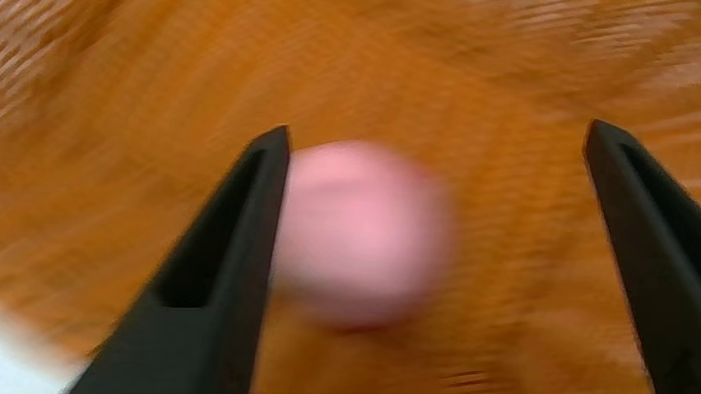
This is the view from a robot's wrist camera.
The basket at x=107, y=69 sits 10 inches from the camera.
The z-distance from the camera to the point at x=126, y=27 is 10 inches.
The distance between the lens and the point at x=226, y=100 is 10 inches.
